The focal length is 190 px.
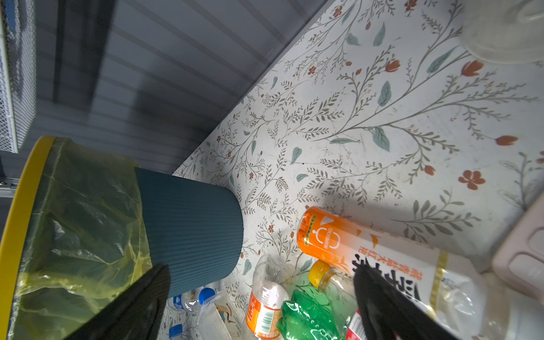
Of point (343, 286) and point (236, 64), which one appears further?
point (236, 64)

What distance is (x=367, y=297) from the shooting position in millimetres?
84

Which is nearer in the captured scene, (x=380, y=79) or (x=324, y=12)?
(x=380, y=79)

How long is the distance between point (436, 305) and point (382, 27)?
30.4cm

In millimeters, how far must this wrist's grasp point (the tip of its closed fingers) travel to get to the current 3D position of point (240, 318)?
336

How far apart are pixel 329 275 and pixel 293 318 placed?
7.6 centimetres

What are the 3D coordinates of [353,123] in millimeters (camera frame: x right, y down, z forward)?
(129, -57, 270)

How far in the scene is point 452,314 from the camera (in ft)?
0.475

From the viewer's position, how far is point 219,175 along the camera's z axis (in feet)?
1.649

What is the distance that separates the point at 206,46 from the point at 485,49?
0.407 m

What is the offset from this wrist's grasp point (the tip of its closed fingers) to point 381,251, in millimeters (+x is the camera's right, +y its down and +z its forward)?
(115, 26, 88)

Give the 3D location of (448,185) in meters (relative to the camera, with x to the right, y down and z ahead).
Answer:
(0.186, 0.018, 0.191)

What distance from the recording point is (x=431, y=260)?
0.523ft

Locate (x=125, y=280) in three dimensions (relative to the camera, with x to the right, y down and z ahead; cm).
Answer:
(-16.7, 13.0, 23.3)

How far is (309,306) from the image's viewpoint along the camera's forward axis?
24.3 centimetres

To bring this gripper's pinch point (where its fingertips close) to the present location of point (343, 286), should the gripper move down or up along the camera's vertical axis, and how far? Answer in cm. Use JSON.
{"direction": "down", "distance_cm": 7.6}

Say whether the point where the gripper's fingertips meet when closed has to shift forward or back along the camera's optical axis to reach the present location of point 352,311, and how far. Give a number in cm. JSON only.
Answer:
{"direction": "forward", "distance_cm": 8.8}

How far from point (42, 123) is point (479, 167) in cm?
78.1

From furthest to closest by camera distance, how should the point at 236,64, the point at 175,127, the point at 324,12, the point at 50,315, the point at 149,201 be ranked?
1. the point at 175,127
2. the point at 236,64
3. the point at 324,12
4. the point at 149,201
5. the point at 50,315

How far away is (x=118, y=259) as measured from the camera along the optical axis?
0.738ft

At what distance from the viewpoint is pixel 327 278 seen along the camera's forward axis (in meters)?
0.223

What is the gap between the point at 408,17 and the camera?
9.49 inches

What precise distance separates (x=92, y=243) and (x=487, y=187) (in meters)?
0.397

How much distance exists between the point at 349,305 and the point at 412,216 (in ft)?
0.367

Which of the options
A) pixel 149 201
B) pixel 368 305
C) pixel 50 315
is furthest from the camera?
pixel 149 201

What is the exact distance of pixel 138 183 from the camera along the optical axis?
28.4 cm

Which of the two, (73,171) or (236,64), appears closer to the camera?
(73,171)
